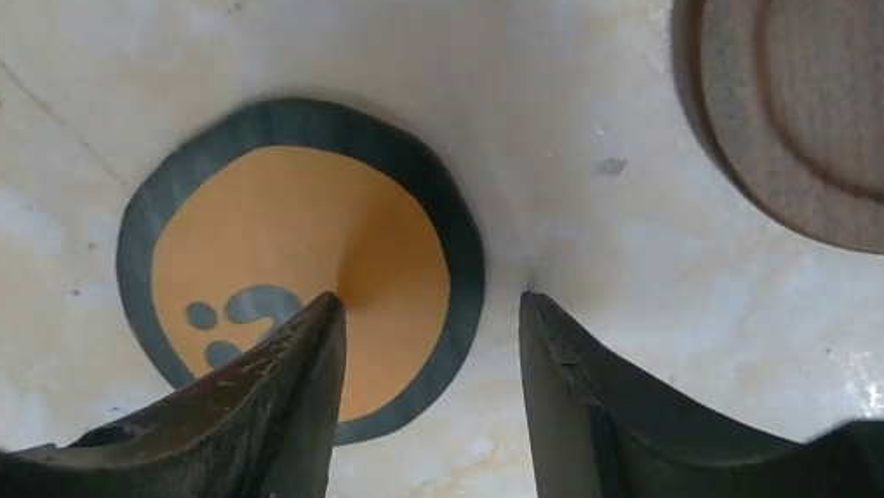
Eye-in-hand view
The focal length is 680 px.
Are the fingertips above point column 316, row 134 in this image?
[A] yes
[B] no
[B]
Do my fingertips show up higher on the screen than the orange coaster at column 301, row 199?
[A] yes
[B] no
[B]
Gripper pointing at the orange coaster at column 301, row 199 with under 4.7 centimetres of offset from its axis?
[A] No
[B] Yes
[B]
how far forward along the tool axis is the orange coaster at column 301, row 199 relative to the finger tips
16 millimetres
